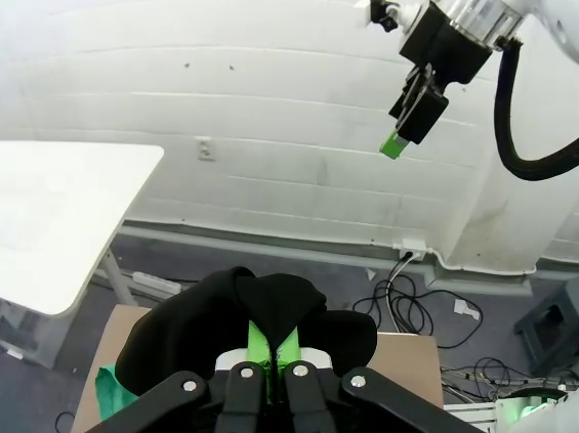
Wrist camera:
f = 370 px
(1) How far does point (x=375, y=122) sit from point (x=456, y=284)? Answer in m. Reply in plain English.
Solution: As the crow flies, point (x=456, y=284) to point (x=375, y=122) is 0.98m.
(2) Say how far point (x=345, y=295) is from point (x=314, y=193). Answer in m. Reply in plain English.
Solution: The straight-line distance between point (x=345, y=295) and point (x=314, y=193) is 0.51m.
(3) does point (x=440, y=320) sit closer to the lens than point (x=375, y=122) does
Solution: no
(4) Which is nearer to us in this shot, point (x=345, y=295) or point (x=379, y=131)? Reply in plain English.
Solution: Of point (x=345, y=295) and point (x=379, y=131), the shallower in depth is point (x=379, y=131).
